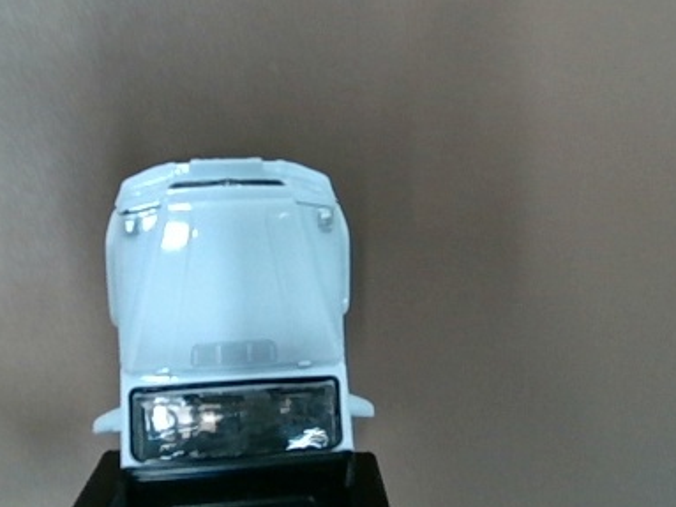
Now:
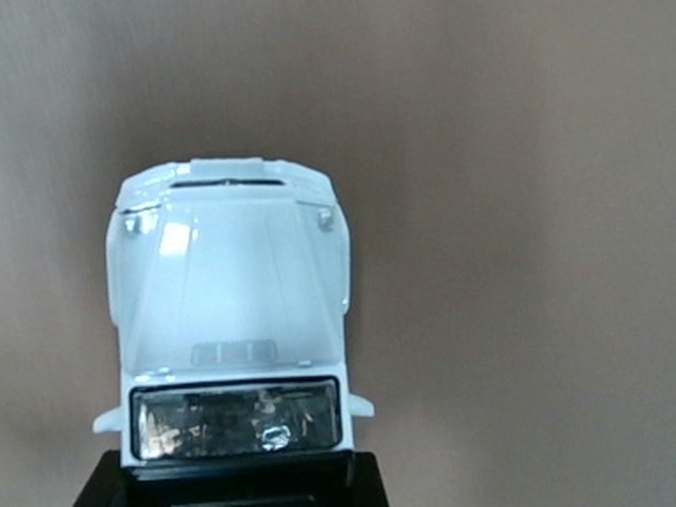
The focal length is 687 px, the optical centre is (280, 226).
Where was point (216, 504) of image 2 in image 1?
moved
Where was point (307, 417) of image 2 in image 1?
moved
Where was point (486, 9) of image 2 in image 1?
[524, 463]
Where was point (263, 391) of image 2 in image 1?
moved
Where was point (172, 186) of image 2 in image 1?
moved
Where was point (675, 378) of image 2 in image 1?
out of view
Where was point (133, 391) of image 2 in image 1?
moved
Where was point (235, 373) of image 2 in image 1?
moved
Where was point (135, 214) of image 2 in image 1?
moved
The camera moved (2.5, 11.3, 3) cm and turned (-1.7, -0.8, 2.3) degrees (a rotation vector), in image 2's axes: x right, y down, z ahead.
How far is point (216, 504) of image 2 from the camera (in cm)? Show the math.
Same point in image 1: it moved, so can't triangulate
Depth by eye: about 13.0 cm
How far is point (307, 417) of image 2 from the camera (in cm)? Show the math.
Same point in image 1: it moved, so can't triangulate
Depth by eye: about 13.6 cm
